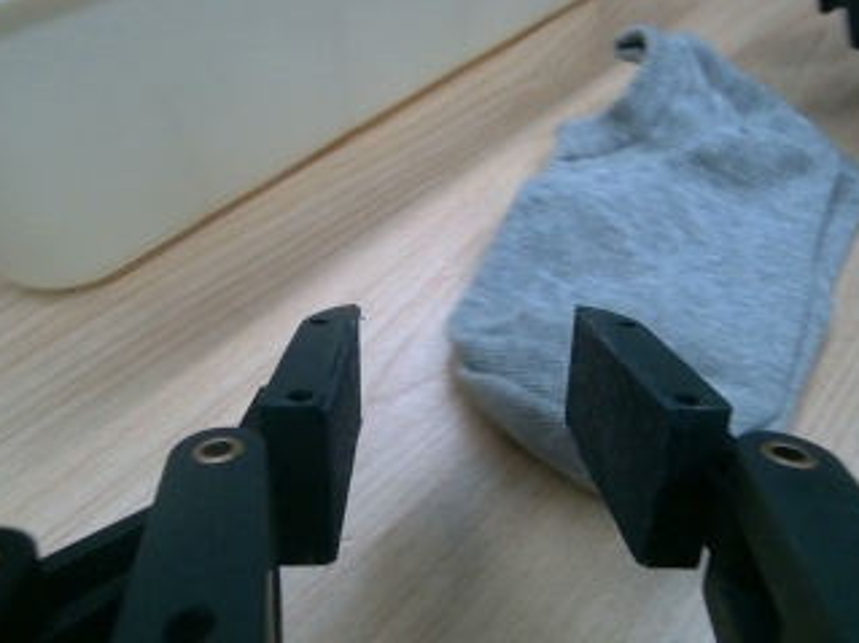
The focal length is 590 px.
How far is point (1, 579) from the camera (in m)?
0.050
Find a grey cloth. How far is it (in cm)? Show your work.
Position in the image: (685, 219)
Edges: (525, 188), (808, 370)
Size in the image = √((808 - 525)² + (370 - 188)²) = 336 px
True size ≈ 8.2 cm
Depth = focal length × true size / size in the image = 590 × 8.2 / 336 = 14.4 cm
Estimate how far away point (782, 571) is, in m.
0.053
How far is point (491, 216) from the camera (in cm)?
17.9
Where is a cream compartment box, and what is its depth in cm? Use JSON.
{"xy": [79, 119], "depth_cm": 13.1}
